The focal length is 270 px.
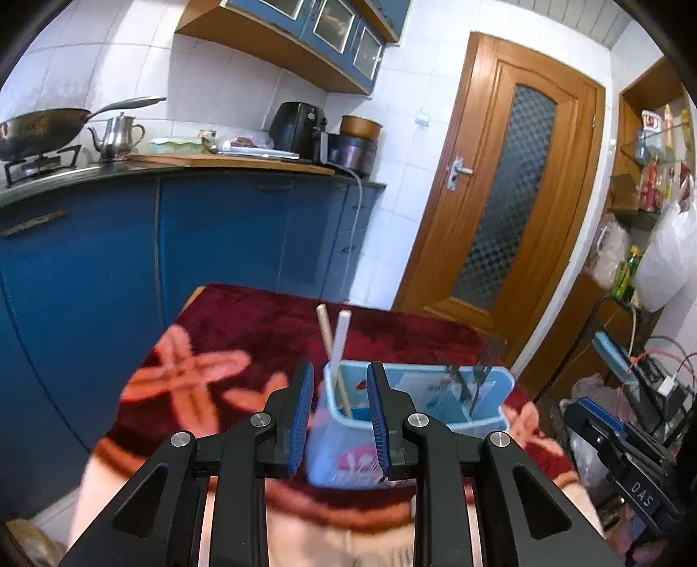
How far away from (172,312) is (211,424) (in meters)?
0.49

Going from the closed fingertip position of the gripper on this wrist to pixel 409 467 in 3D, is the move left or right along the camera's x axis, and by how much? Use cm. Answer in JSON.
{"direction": "right", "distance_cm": 1.9}

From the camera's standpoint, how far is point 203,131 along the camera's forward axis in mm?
818

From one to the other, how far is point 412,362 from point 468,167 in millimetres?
1161

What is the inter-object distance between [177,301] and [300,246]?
534 millimetres

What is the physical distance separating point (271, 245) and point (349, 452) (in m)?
0.78

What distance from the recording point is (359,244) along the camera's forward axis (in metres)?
1.54

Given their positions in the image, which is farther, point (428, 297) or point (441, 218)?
point (428, 297)

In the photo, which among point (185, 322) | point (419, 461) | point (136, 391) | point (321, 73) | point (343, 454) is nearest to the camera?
point (419, 461)

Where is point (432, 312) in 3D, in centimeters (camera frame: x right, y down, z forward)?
(50.9, 7.8, 146.4)

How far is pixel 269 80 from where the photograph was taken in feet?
3.13

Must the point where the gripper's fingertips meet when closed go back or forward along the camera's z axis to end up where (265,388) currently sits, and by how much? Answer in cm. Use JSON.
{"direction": "forward", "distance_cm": 15.1}

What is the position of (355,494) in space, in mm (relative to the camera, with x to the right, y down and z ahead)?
(12, 176, 197)

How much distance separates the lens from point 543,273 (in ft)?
3.76

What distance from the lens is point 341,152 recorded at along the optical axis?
1.21m

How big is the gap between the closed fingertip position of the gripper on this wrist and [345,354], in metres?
0.24

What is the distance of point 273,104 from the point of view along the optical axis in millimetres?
1071

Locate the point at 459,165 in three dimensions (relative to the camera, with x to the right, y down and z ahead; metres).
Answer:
(0.575, -0.655, 1.122)

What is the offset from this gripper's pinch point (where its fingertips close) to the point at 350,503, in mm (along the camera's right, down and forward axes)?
(7, 145, 56)

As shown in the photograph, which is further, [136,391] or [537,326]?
[537,326]

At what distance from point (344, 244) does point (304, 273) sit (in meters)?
0.33

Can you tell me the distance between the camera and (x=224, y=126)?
916 mm

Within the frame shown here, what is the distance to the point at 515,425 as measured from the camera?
307 millimetres

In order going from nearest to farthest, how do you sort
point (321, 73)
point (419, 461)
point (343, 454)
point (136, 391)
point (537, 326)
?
point (419, 461), point (343, 454), point (136, 391), point (321, 73), point (537, 326)

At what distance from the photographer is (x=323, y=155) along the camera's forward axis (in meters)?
1.02

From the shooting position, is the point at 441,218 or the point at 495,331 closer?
the point at 441,218

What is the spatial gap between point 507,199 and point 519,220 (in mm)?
120
